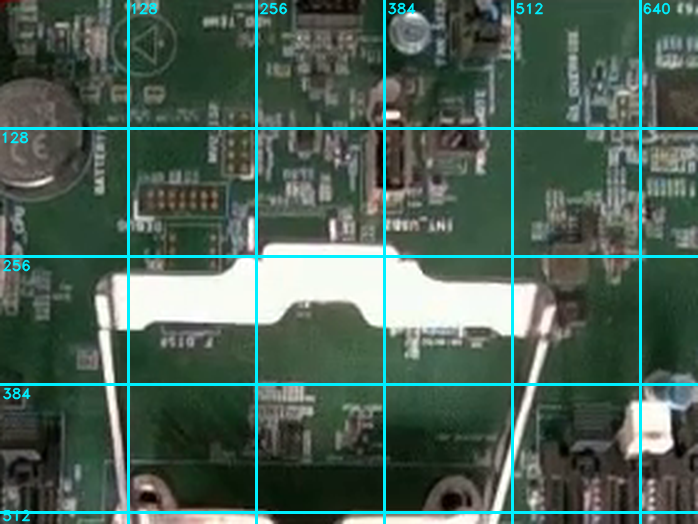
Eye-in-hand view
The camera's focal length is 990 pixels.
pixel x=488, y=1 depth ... 7 inches
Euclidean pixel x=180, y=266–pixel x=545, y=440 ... 3 inches
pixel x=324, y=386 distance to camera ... 7 inches
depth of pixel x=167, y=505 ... 7 inches
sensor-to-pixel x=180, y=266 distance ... 7 inches
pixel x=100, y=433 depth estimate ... 7 inches
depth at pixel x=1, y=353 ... 7 inches
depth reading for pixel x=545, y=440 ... 7 inches
